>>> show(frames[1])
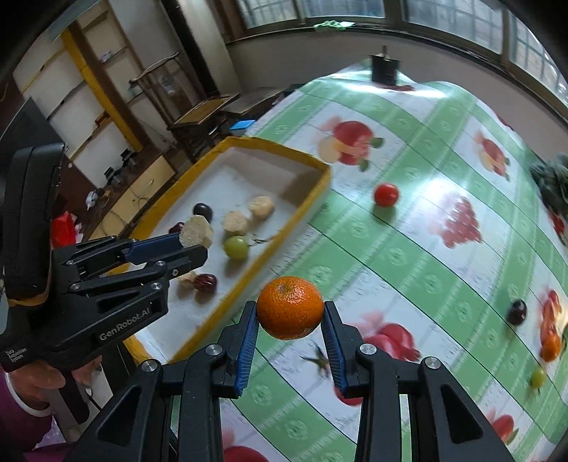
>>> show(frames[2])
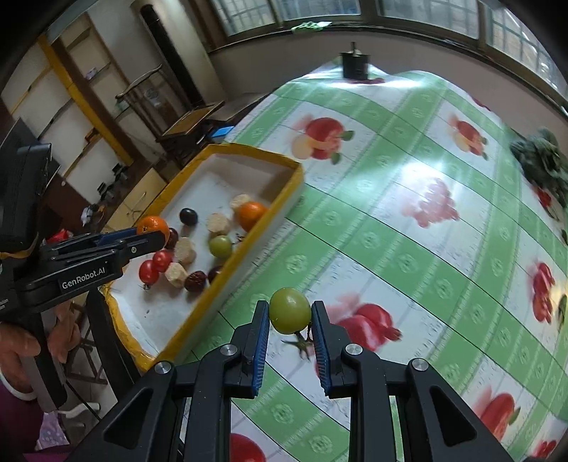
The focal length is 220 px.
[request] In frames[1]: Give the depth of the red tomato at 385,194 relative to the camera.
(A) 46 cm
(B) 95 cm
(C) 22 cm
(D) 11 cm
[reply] C
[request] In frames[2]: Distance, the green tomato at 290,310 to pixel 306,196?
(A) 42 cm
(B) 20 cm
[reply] B
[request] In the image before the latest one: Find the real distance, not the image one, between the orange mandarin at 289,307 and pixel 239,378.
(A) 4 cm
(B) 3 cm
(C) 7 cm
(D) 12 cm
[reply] A
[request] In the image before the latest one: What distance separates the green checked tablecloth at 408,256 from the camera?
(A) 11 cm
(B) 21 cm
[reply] B
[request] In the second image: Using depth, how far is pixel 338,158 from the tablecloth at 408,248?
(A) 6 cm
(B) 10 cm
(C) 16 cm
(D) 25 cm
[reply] C
